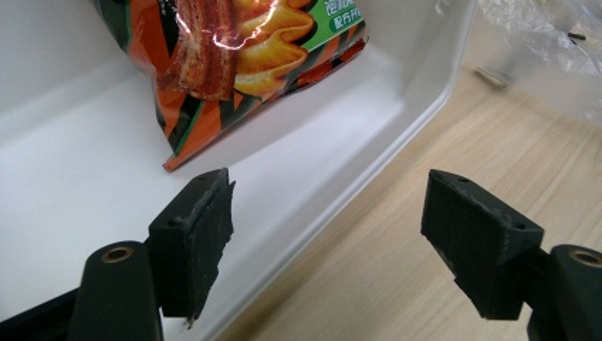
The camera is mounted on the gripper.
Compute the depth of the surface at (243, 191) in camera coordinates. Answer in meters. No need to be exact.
0.19 meters
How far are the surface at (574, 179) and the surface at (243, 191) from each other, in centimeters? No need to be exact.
21 centimeters
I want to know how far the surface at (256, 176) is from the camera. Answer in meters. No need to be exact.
0.19 meters
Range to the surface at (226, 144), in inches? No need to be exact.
8 inches
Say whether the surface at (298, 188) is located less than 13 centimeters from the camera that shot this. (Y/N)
N
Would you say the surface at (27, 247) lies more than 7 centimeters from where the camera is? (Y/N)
Y
